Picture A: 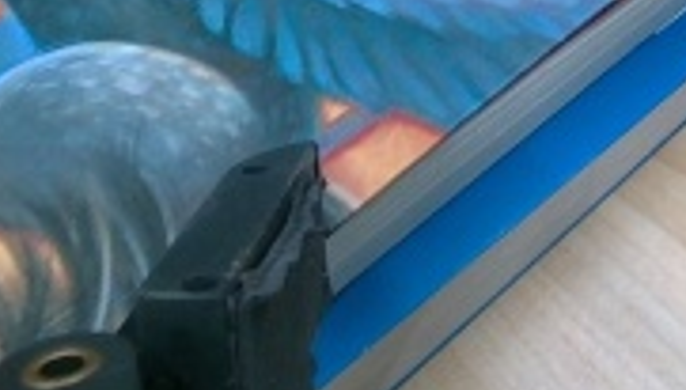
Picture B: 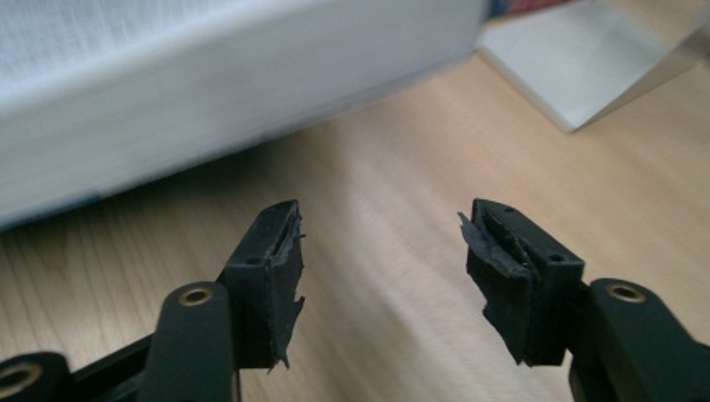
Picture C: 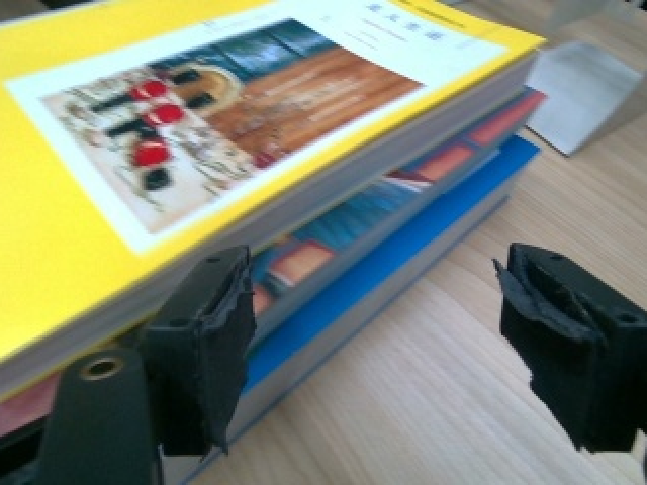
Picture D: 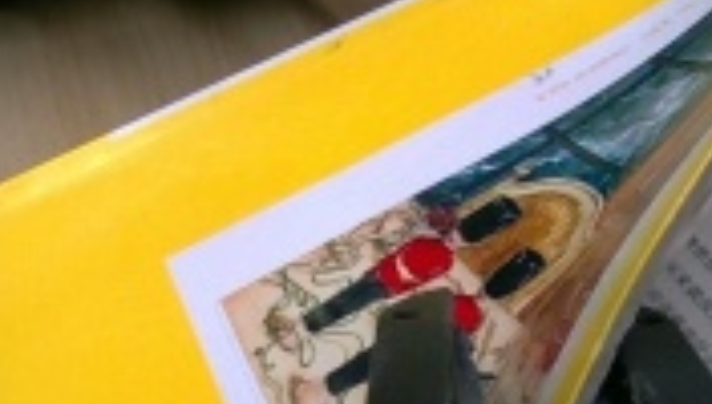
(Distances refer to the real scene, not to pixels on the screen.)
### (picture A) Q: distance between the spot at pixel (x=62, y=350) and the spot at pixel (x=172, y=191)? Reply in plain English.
The real-world distance between the spot at pixel (x=62, y=350) and the spot at pixel (x=172, y=191) is approximately 5.5 centimetres.

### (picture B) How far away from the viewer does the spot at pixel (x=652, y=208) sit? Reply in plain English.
The spot at pixel (x=652, y=208) has a depth from the camera of 17.2 centimetres.

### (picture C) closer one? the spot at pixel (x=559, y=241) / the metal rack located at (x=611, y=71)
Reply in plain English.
Weighing the spot at pixel (x=559, y=241) against the metal rack located at (x=611, y=71) for camera distance, the nearer is the spot at pixel (x=559, y=241).

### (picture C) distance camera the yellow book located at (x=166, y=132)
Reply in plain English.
The distance from the camera to the yellow book located at (x=166, y=132) is 14.5 centimetres.

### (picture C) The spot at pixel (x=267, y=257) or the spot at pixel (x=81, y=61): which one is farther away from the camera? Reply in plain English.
In terms of distance to the camera, between the spot at pixel (x=267, y=257) and the spot at pixel (x=81, y=61) the larger belongs to the spot at pixel (x=81, y=61).

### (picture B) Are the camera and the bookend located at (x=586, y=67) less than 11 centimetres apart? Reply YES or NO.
NO.

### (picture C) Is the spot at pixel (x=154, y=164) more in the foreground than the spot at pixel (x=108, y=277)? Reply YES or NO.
NO.

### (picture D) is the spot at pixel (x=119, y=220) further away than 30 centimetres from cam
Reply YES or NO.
NO.

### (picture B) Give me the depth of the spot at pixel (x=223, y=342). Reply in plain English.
Relative to the camera, the spot at pixel (x=223, y=342) sits at a depth of 5.4 centimetres.

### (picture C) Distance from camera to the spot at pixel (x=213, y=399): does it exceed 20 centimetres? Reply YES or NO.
NO.

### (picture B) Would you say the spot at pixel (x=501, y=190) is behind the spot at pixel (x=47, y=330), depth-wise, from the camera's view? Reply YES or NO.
YES.

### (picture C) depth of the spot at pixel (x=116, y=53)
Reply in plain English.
The range from the camera to the spot at pixel (x=116, y=53) is 17.1 centimetres.

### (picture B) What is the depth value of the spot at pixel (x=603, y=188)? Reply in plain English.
Along the camera's viewing axis, the spot at pixel (x=603, y=188) is 17.4 centimetres out.

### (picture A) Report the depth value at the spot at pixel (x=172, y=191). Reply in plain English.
Looking through the camera, the spot at pixel (x=172, y=191) is about 12.5 centimetres away.

